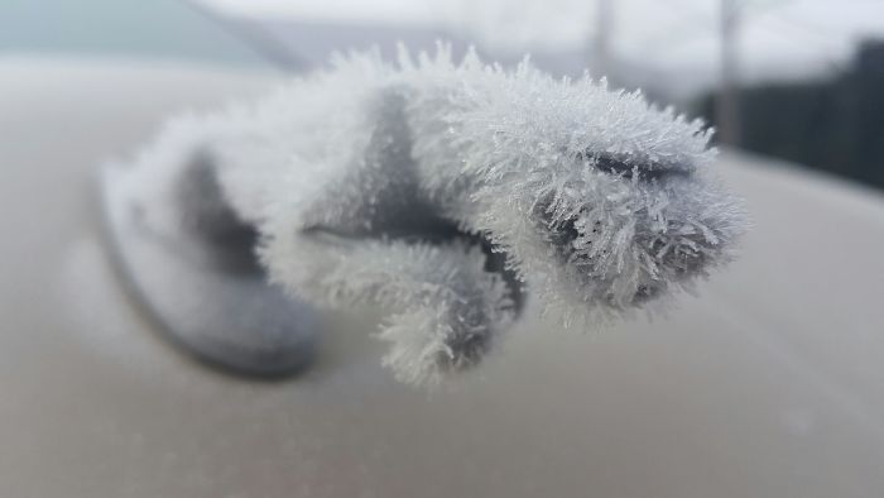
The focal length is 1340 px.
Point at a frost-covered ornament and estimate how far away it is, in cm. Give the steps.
Location: (465, 197)
Endpoints: (142, 167), (743, 223)
Apparent size = sqrt((743 - 142)**2 + (223 - 167)**2) = 604 px
Real size ~ 10.5 cm
Distance = focal length * real size / apparent size = 1340 * 10.5 / 604 = 23.3 cm
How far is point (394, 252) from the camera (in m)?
0.242
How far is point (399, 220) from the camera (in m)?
0.250
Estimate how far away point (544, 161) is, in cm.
21.0
